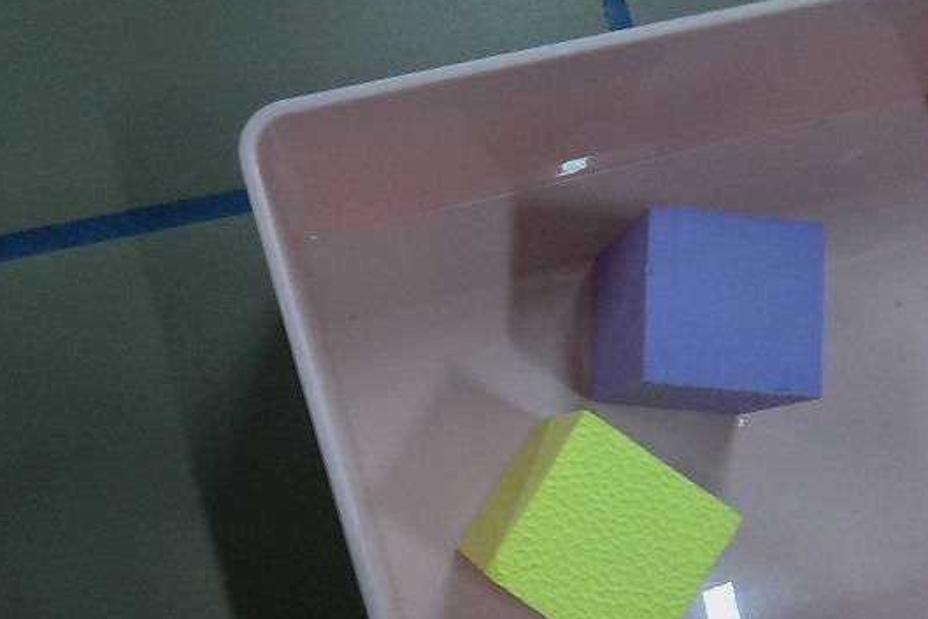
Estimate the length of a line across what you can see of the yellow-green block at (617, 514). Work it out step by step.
True span: about 6.1 cm
Edge pixels: (548, 618), (655, 457)
Span in the image = sqrt((655 - 548)^2 + (618 - 457)^2) = 193 px
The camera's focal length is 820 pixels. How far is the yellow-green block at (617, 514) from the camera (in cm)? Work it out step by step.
Depth = focal length * true span / span in the image = 820 * 6.1 / 193 = 25.9 cm
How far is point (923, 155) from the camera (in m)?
0.348
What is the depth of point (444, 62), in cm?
33.5
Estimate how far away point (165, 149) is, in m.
0.320
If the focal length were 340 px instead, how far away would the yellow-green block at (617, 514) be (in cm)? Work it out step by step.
Depth = focal length * true span / span in the image = 340 * 6.1 / 193 = 10.7 cm
